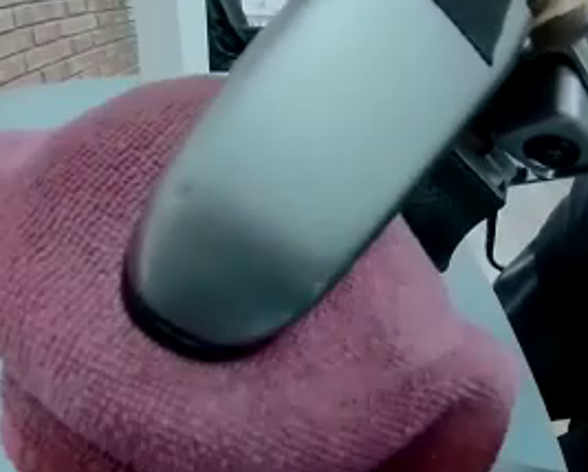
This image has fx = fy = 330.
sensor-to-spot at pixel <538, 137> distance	106 millimeters.
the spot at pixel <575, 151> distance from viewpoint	103 millimeters.
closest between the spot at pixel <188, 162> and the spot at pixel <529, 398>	The spot at pixel <188, 162>.
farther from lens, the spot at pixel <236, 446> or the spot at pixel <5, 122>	The spot at pixel <5, 122>.
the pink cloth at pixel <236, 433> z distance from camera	51 millimeters.
